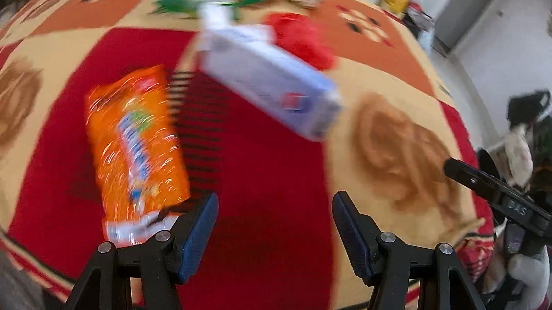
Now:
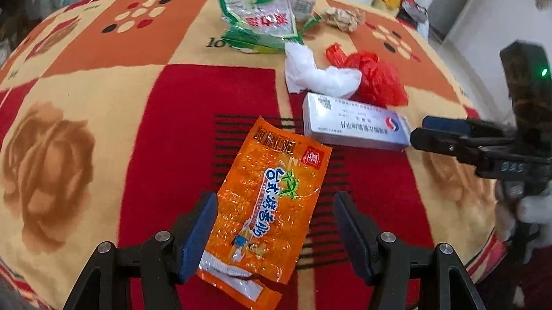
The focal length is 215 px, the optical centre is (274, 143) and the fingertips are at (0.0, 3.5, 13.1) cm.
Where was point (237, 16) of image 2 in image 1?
out of view
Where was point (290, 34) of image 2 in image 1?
[228, 2]
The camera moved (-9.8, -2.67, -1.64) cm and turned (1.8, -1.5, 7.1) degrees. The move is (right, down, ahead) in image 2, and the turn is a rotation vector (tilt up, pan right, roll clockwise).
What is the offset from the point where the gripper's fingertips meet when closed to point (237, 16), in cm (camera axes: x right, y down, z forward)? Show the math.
Match in image 1: out of view, so can't triangulate
Depth by eye ≈ 22.6 cm
Right of the camera ≈ -4.5 cm
Down from the camera ≈ -15.6 cm
Offset = (right, down, depth) − fingertips = (-4.5, -15.6, 22.6) − (0.0, 3.5, 13.1) = (-4.5, -19.1, 9.5) cm
Between the fingers? no
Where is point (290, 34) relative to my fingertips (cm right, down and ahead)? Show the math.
Match in image 1: (228, 2)
Lens distortion: too large to triangulate
Depth by eye ≈ 25.2 cm
Right of the camera ≈ 2.0 cm
Down from the camera ≈ -14.2 cm
Offset = (right, down, depth) − fingertips = (2.0, -14.2, 25.2) − (0.0, 3.5, 13.1) = (2.0, -17.7, 12.1) cm
Between the fingers? no
